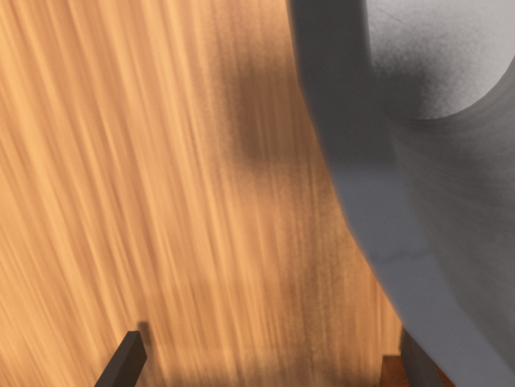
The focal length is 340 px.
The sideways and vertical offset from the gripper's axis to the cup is 4.9 centimetres to the right and 8.5 centimetres up.
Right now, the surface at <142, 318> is 5.4 centimetres from the gripper tips.
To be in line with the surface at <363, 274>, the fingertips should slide 3.5 centimetres to the right.
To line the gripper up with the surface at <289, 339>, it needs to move 0.6 centimetres to the right.
